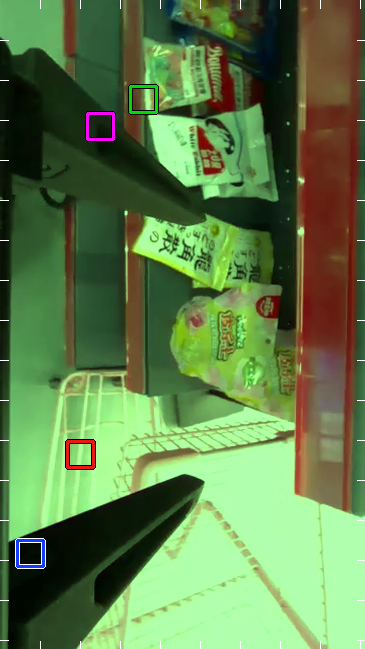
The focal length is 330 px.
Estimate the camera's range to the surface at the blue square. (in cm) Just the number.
8.1
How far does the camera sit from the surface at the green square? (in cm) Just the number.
57.5
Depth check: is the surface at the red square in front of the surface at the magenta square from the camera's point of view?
no
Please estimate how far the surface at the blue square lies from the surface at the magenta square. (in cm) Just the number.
10.3
